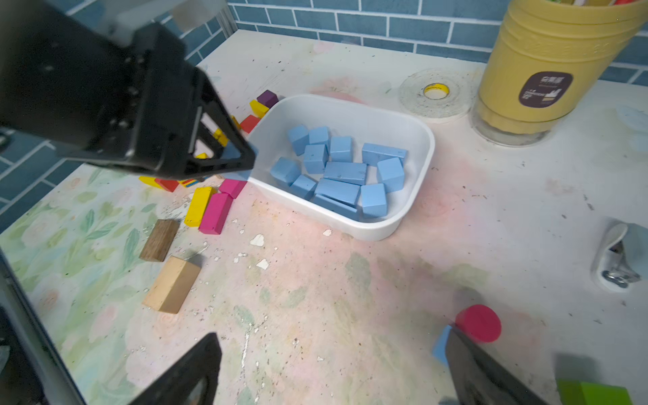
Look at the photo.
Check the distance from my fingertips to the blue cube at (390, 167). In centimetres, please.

24.8cm

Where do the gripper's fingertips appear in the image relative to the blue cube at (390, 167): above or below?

below

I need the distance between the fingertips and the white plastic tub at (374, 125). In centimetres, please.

29.9cm

